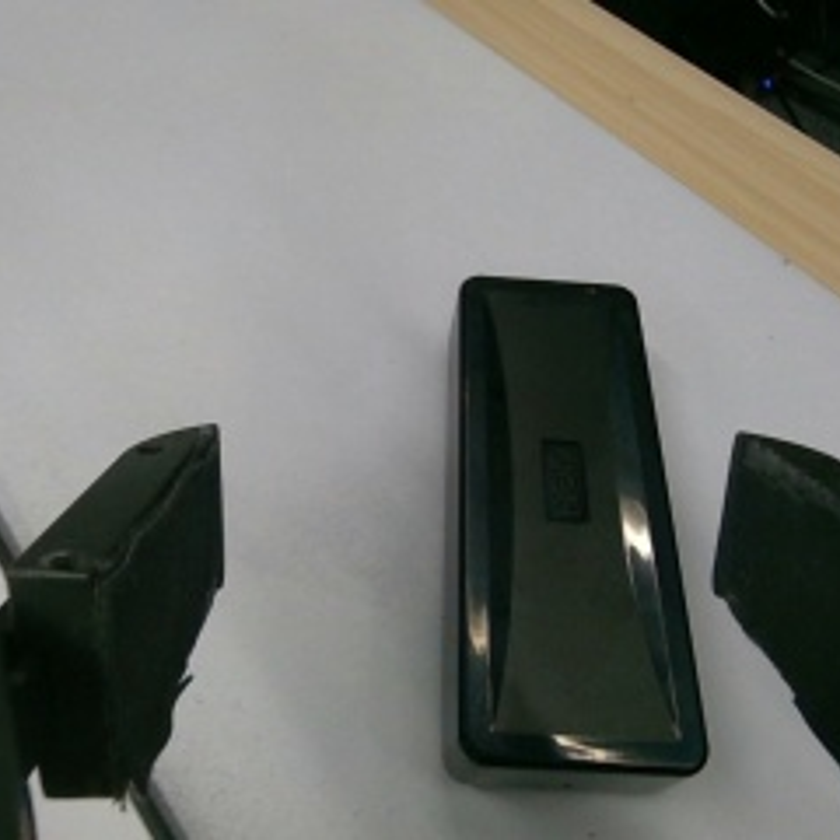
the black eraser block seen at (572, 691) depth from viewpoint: 15 centimetres
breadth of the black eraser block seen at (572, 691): 5 centimetres
